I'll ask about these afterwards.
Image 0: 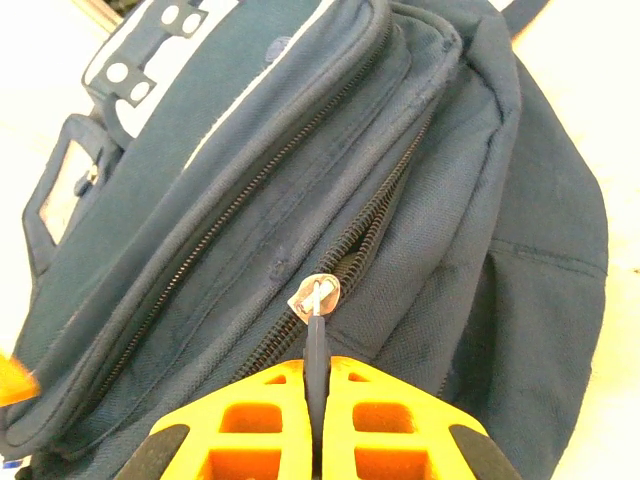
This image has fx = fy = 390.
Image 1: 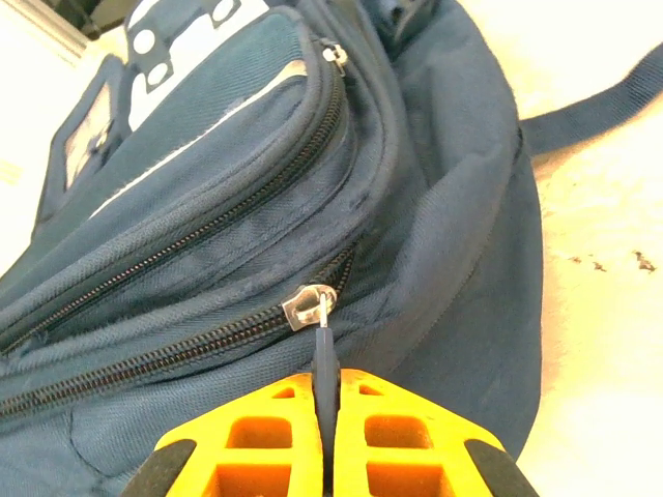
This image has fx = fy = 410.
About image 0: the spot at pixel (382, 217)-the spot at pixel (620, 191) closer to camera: the spot at pixel (382, 217)
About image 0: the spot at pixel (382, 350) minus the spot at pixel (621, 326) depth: -3.1 cm
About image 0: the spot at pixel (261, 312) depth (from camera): 12.0 cm
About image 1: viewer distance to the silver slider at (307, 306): 11.1 cm
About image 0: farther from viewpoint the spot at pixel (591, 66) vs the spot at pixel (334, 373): the spot at pixel (591, 66)
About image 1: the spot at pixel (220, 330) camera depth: 11.3 cm
